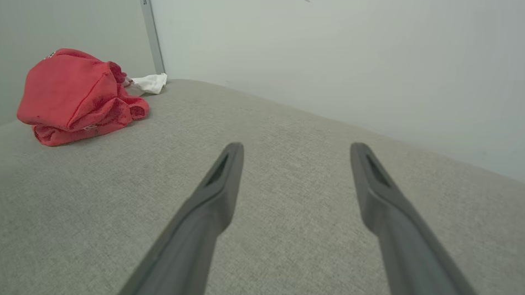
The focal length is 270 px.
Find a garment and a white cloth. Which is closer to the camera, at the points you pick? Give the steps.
Garment: pixel (77, 106), depth: about 31.6 cm
White cloth: pixel (149, 84), depth: about 48.7 cm
Depths: 31.6 < 48.7
Answer: garment
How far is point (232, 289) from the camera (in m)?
0.18
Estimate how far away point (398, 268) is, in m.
0.07
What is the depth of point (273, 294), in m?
0.17
